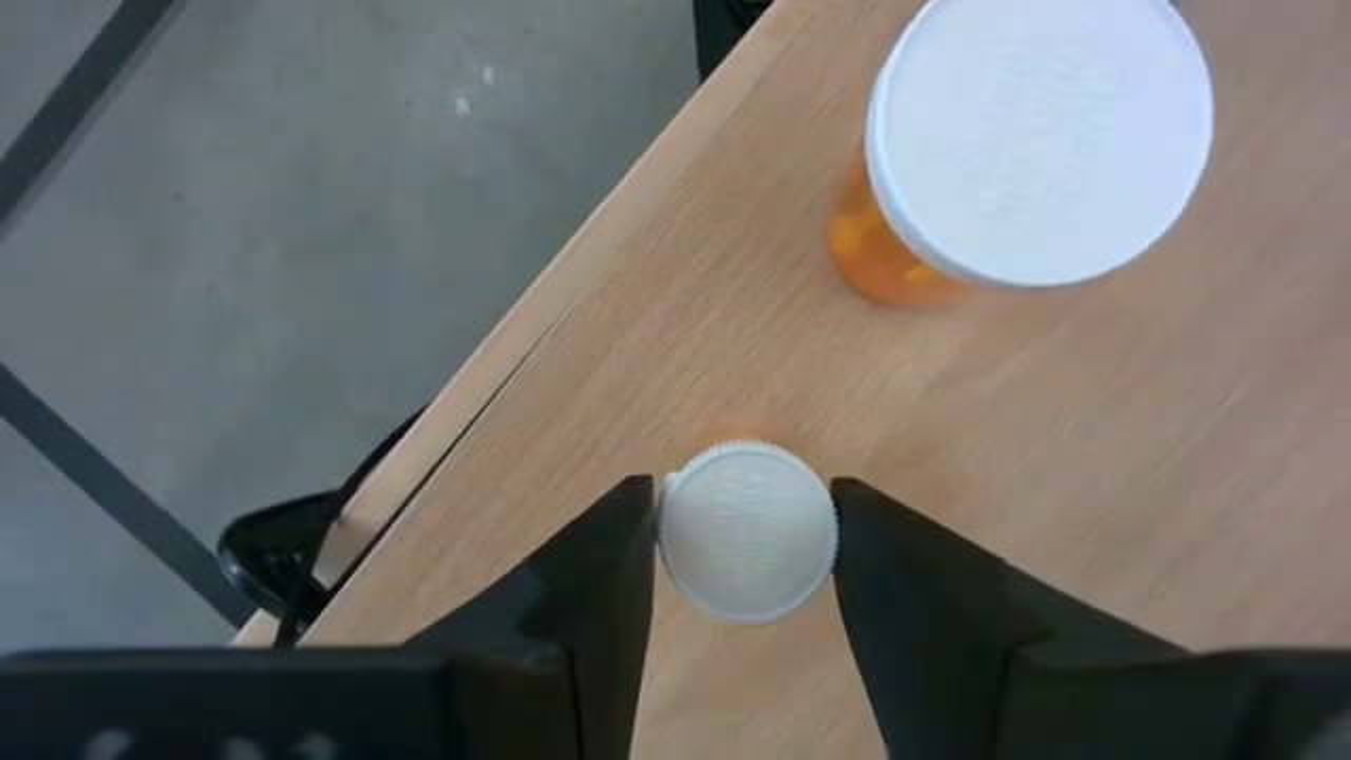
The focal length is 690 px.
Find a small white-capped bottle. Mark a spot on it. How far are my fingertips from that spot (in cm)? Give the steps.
Where the fingertips would meet: at (745, 506), depth ≈ 11.0 cm
Small white-capped bottle: at (744, 530), depth ≈ 9.8 cm
Forward = object depth - fingertip depth = 9.8 - 11.0 = -1.2 cm
Right of the fingertips ≈ -0.1 cm
Down from the fingertips ≈ 0.2 cm
Total distance = sqrt(forward^2 + right^2 + down^2) = sqrt((-1.2)^2 + (-0.1)^2 + 0.2^2) = 1.2 cm
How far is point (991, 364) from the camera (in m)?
0.156
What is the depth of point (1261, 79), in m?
0.152
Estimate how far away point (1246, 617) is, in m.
0.154
